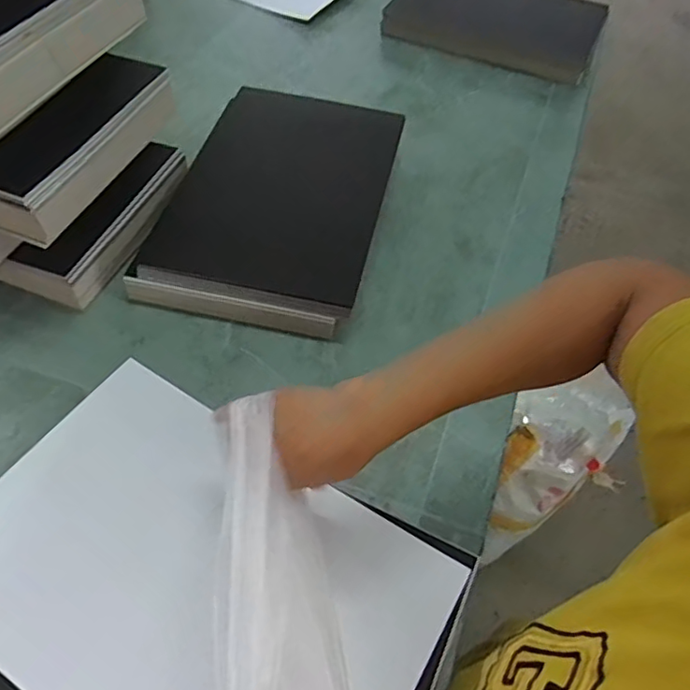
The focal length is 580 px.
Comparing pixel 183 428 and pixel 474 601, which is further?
pixel 474 601

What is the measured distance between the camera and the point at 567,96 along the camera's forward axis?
1.00 metres

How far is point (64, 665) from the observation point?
428 mm

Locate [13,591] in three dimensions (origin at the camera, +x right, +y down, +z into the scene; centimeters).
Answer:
(-26.4, 19.6, 45.9)

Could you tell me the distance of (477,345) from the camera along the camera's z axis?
35.6 cm

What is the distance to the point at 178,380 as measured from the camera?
619mm

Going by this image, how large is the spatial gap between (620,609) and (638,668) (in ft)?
0.11

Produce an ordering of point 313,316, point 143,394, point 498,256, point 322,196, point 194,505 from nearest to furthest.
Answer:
point 194,505 → point 143,394 → point 313,316 → point 498,256 → point 322,196

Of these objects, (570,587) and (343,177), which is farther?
(570,587)

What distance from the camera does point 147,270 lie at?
66.1cm

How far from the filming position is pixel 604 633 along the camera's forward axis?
267mm

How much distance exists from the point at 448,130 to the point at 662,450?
71.1cm

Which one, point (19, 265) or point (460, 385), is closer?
point (460, 385)

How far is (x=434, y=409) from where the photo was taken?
365 millimetres

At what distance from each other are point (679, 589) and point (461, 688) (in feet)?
0.91

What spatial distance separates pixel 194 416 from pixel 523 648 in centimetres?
35.2

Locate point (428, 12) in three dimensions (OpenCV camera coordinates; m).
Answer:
(0.158, -0.629, 1.092)

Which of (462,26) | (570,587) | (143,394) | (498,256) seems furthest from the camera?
(570,587)

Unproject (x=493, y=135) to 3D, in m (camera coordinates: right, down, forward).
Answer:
(0.234, -0.331, 0.910)

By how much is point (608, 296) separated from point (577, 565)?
1.21 metres

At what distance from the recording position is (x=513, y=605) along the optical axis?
134.3 centimetres

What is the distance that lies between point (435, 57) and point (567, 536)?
1079mm

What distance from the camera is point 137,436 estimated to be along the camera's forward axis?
53.9 cm
